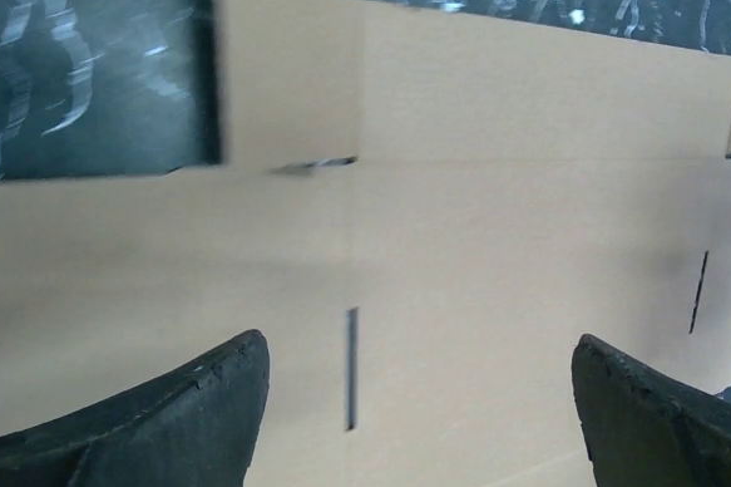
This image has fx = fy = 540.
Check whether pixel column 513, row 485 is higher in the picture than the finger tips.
Nope.

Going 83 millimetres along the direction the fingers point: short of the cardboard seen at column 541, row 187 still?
Yep.

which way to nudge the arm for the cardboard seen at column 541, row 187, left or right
Right.

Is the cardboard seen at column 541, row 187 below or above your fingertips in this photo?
Above.

